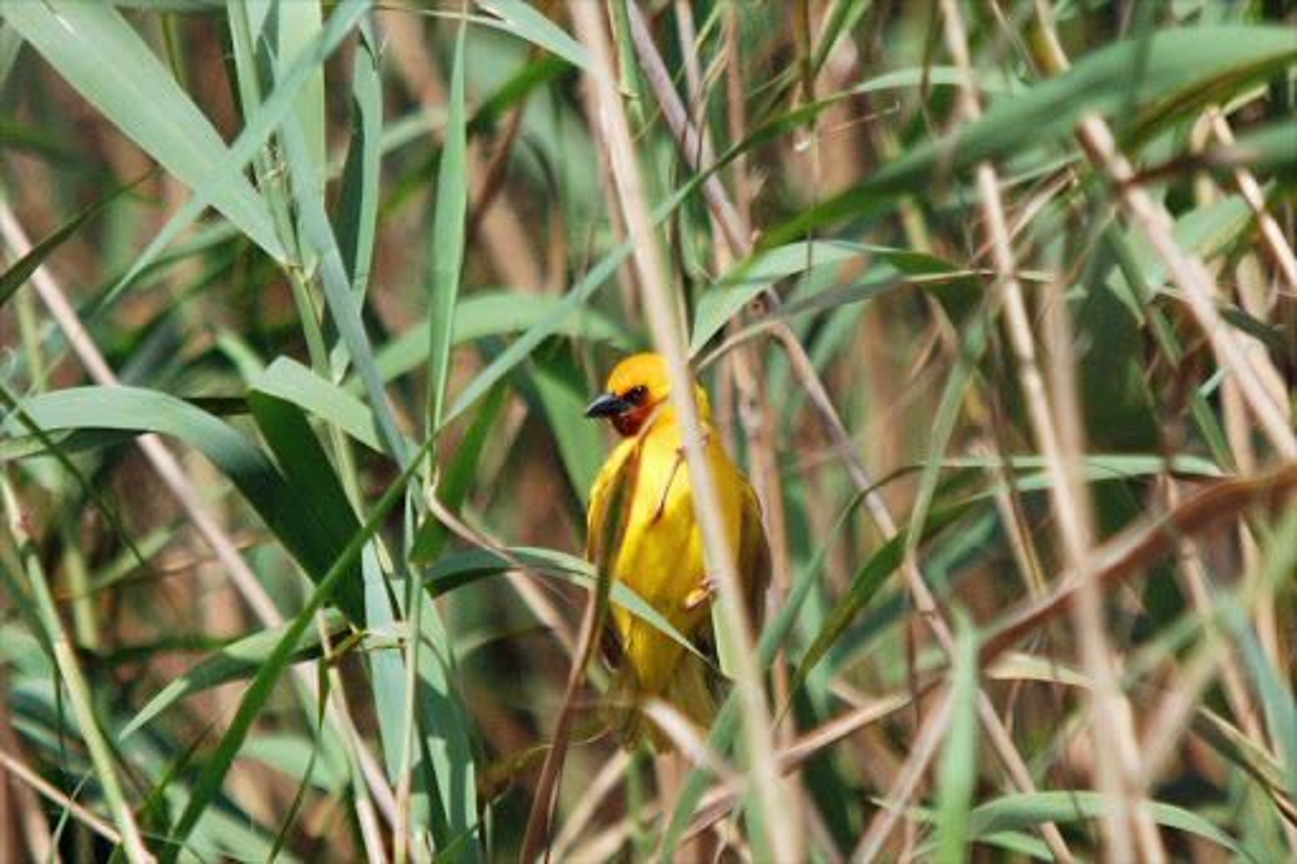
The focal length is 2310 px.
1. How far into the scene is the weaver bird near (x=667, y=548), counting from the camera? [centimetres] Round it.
84 cm
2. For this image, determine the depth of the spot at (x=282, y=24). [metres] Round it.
0.65 m
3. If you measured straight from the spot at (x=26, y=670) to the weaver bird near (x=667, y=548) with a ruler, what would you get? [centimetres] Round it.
23 cm
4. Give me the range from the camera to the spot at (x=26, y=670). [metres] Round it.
0.76 m
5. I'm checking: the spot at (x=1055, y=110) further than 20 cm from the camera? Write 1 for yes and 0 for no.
1
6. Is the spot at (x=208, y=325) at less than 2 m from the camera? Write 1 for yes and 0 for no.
1
